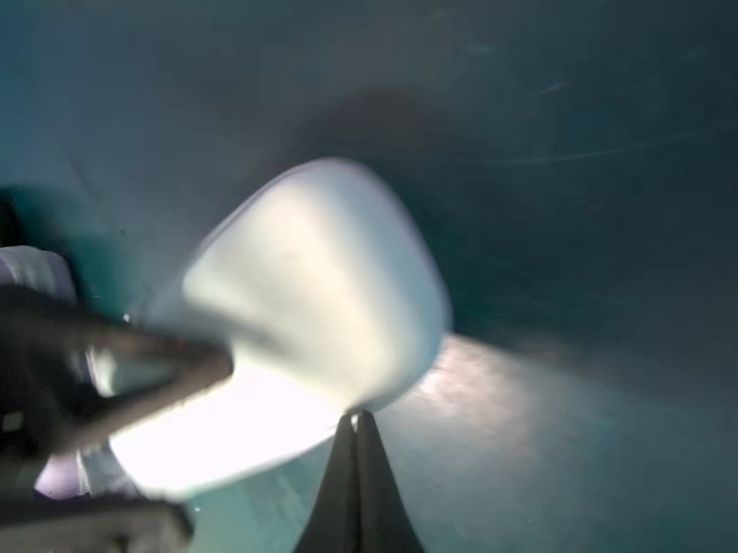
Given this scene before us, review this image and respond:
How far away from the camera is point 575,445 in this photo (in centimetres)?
11.3

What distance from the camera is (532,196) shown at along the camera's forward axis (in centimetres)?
9.8

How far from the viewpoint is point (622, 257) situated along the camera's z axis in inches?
3.69

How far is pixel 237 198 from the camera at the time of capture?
0.458ft

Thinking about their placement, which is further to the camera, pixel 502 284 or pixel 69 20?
pixel 69 20

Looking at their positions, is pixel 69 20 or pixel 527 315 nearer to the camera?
pixel 527 315

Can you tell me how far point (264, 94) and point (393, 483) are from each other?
132 mm

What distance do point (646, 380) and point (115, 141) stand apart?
0.833ft

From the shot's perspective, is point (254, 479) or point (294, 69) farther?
point (254, 479)

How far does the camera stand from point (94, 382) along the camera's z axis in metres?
0.109

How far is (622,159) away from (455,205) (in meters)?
0.045

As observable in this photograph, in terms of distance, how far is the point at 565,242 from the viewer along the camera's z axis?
9.8 cm

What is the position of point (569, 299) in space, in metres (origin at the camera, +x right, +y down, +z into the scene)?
(0.062, 0.006, 0.102)

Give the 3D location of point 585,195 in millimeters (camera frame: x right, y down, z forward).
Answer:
(62, -22, 93)

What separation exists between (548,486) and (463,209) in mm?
99

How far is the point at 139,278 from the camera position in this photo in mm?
184

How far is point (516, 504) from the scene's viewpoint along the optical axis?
0.127 meters

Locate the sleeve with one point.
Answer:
(318,282)
